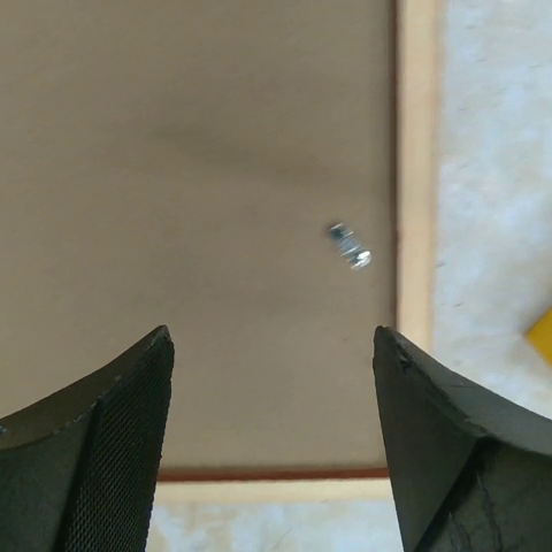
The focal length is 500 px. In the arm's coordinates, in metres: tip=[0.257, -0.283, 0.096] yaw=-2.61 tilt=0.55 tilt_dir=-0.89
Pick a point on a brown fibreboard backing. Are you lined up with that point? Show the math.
Brown fibreboard backing: at (75, 167)
Spot straight below the gripper: (290, 266)
Error right in the picture ~ -0.092 m
Error up in the picture ~ 0.043 m
Picture right, in the arm's axes = (cos(yaw), sin(yaw)) = (cos(-2.61), sin(-2.61)) = (-0.862, -0.507)
Picture up, in the arm's axes = (-sin(yaw), cos(yaw)) = (0.507, -0.862)
Move = error right * picture right + error up * picture up = -0.092 * (-0.862, -0.507) + 0.043 * (0.507, -0.862) = (0.101, 0.010) m
New position = tip + move = (0.257, -0.283) + (0.101, 0.010) = (0.358, -0.273) m
Length of the move = sqrt(0.101**2 + 0.010**2) = 0.101 m
Lined up (within 0.02 m)? 0.101 >= 0.02, so no
